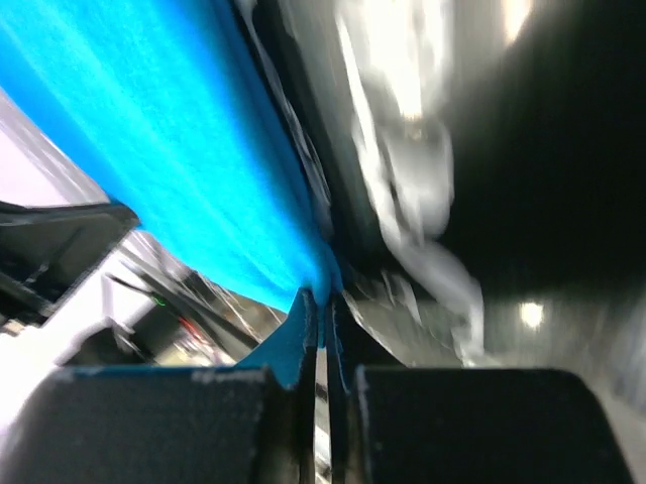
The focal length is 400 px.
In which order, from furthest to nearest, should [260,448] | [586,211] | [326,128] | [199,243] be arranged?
[199,243] > [326,128] > [586,211] > [260,448]

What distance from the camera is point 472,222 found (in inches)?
3.10

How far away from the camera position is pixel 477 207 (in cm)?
7.5

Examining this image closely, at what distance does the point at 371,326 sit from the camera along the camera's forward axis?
149 mm

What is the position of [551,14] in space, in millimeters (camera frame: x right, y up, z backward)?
(27, 28, -47)

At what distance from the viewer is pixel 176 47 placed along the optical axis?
3.70 inches

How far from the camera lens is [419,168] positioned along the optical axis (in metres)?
0.079

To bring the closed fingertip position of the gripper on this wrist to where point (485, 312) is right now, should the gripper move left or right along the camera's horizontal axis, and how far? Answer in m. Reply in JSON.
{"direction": "right", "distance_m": 0.040}

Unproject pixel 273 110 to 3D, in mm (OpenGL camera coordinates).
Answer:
(-13, 33, -96)

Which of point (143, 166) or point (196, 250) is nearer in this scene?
point (143, 166)

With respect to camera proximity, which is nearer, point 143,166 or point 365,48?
point 365,48

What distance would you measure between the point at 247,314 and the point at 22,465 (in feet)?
0.868

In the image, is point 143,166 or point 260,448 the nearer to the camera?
point 260,448

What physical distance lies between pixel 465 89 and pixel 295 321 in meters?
0.072

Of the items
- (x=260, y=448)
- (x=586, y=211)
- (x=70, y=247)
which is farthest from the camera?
(x=70, y=247)

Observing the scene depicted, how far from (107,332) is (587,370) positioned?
0.539m

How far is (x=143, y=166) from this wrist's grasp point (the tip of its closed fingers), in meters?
0.108

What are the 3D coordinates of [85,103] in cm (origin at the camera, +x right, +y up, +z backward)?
(-10.9, 6.5, -17.7)

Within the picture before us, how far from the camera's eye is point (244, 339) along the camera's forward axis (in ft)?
1.210

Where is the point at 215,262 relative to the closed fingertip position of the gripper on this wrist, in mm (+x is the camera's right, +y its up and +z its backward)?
(-56, 11, -57)

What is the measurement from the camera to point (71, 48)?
142 millimetres

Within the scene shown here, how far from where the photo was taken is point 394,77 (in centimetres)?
6.8

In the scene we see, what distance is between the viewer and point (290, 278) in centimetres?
14.3

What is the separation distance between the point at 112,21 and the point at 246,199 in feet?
0.197

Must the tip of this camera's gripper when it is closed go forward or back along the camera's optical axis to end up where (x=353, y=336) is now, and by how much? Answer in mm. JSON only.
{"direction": "back", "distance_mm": 52}

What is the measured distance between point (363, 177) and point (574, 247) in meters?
0.045
